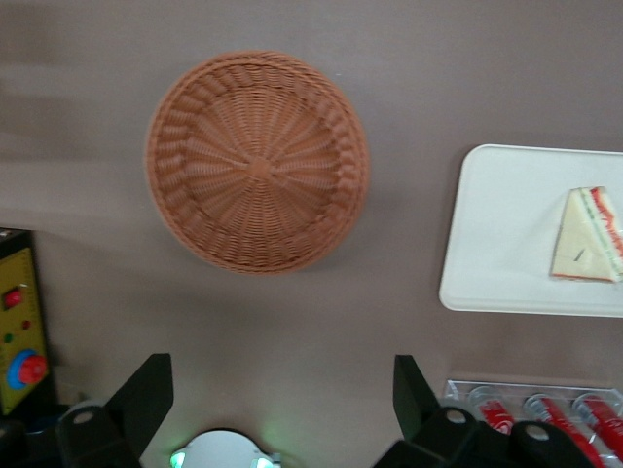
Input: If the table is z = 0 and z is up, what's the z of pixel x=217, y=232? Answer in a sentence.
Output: It's 2.3 centimetres up.
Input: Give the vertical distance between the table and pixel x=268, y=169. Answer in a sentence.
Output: Its height is 1.5 centimetres.
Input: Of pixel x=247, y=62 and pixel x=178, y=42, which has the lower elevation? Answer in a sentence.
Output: It's pixel x=178, y=42.
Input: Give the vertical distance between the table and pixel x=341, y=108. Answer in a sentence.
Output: It's 6.2 centimetres up.
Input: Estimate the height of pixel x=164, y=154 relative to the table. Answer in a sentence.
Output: Its height is 4.0 centimetres.
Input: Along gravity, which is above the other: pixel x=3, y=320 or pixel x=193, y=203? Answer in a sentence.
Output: It's pixel x=3, y=320.
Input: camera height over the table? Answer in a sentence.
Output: It's 55.3 centimetres up.
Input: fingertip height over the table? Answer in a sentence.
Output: The tips are 41.5 centimetres up.
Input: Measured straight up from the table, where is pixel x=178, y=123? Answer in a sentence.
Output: Its height is 3.3 centimetres.
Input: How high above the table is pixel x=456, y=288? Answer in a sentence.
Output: It's 0.0 centimetres up.
